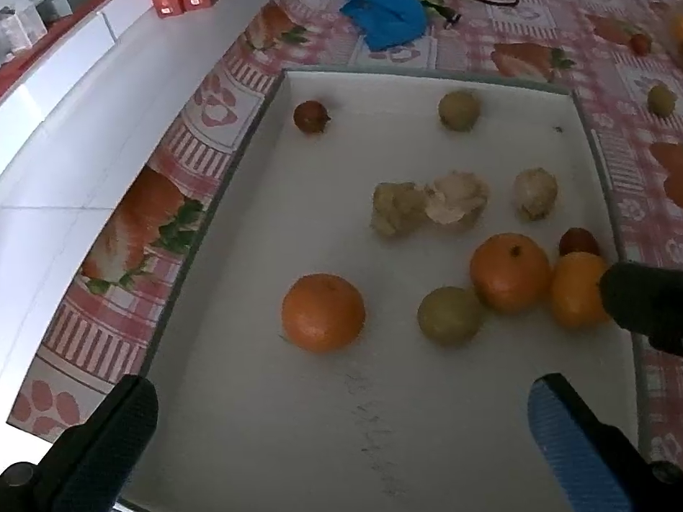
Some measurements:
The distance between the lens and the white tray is 170 millimetres.
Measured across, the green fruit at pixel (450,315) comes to 30 millimetres.
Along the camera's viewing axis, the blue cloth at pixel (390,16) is 387 millimetres out.
